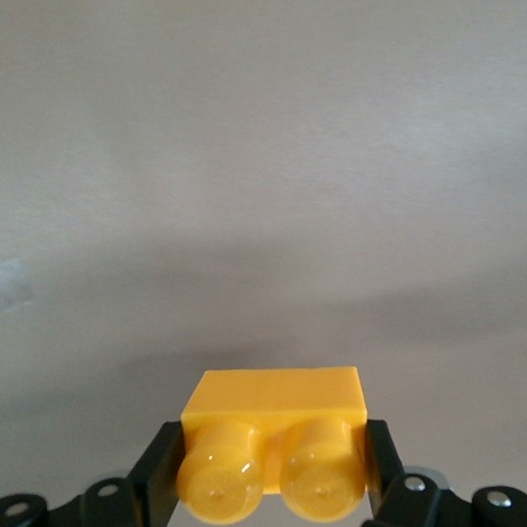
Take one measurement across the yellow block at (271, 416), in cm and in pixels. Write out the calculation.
Real size ~ 4.7 cm
Endpoints: (270, 370), (273, 493)
Size in the image = sqrt((273 - 270)**2 + (493 - 370)**2) = 123 px
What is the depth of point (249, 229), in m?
0.28
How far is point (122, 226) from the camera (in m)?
0.27
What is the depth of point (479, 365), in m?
0.30
